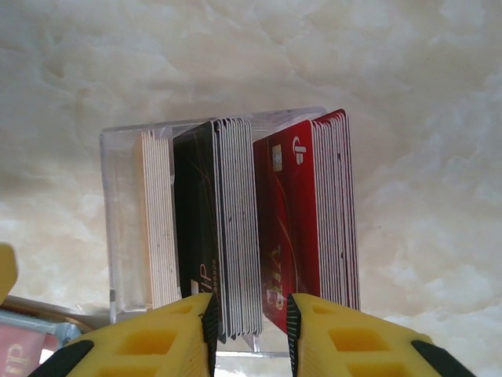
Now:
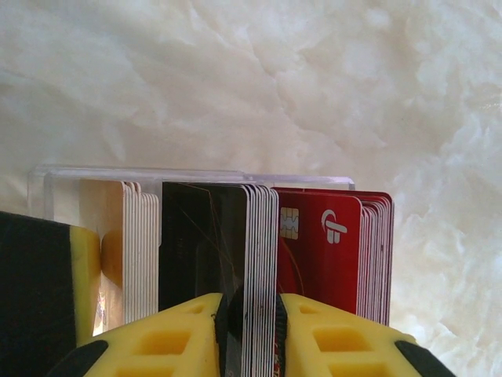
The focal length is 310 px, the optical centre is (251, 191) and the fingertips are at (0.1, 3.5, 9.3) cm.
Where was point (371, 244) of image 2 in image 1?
[326, 155]
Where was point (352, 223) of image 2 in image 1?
[308, 141]
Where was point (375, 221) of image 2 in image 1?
[329, 134]
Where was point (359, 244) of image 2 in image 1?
[313, 157]
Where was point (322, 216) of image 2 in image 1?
[293, 144]
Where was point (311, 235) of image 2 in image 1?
[288, 163]
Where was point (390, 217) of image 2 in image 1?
[345, 127]
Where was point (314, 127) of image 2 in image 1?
[325, 82]
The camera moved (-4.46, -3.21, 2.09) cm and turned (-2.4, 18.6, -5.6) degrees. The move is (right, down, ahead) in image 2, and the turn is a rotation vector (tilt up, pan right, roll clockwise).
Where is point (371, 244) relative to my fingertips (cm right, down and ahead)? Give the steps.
In image 1: (326, 155)
Lens distortion: small
Without the rotation = (326, 155) rotated by (2.4, -18.6, 5.6) degrees = (228, 145)
Parallax in x = 228 − 371 = -143 px
Pixels from centre = 228 − 251 = -23 px
Depth = (focal length × move right − pixels from centre × move ahead) ÷ parallax = (310 × (-4.46) − (-23) × 2.09) ÷ (-143) = (-1382.6 − (-48.07)) ÷ (-143) = -1334.53 ÷ (-143) = 9.3 cm
Right of the camera = (x − centre x) × depth ÷ focal length = (371 − 251) × 9.3 ÷ 310 = 3.6 cm
Down from the camera = (y − centre y) × depth ÷ focal length = (244 − 191) × 9.3 ÷ 310 = 1.6 cm
Offset = (right, down, depth) − fingertips = (3.6, 1.6, 9.3) − (0.1, 3.5, 9.3) = (3.5, -1.9, 0.0) cm
If I closed now, would that point be between the fingertips? maybe
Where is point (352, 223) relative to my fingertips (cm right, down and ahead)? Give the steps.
In image 1: (308, 141)
Lens distortion: small
Without the rotation = (308, 141) rotated by (2.4, -18.6, 5.6) degrees = (212, 129)
Parallax in x = 212 − 352 = -140 px
Pixels from centre = 212 − 251 = -39 px
Depth = (focal length × move right − pixels from centre × move ahead) ÷ parallax = (310 × (-4.46) − (-39) × 2.09) ÷ (-140) = (-1382.6 − (-81.51)) ÷ (-140) = -1301.09 ÷ (-140) = 9.3 cm
Right of the camera = (x − centre x) × depth ÷ focal length = (352 − 251) × 9.3 ÷ 310 = 3.0 cm
Down from the camera = (y − centre y) × depth ÷ focal length = (223 − 191) × 9.3 ÷ 310 = 1.0 cm
Offset = (right, down, depth) − fingertips = (3.0, 1.0, 9.3) − (0.1, 3.5, 9.3) = (2.9, -2.5, 0.0) cm
If I closed now, would that point be between the fingertips? no
